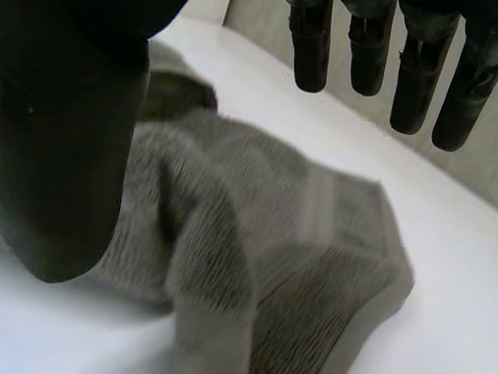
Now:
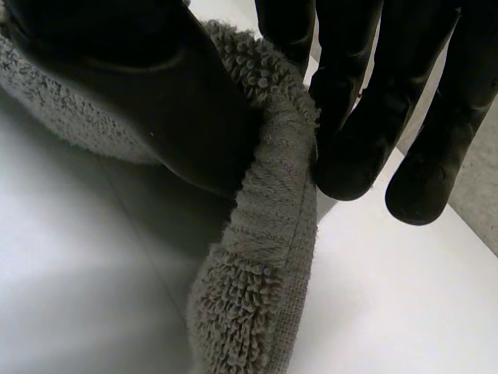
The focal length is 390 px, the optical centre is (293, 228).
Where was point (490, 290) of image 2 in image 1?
out of view
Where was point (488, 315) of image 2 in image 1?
out of view
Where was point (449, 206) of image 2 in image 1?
[486, 203]
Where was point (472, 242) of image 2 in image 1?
out of view
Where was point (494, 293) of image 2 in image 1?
out of view
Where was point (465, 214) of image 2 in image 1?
out of view
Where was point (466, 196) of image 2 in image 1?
out of view
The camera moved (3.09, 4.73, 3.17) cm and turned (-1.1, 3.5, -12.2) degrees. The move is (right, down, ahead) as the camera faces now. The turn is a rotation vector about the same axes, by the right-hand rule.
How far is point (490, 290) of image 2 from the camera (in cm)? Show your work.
Match in image 1: out of view, so can't triangulate
Estimated depth ≈ 47.1 cm
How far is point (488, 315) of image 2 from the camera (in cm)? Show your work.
Match in image 1: out of view, so can't triangulate
Estimated depth ≈ 41.8 cm
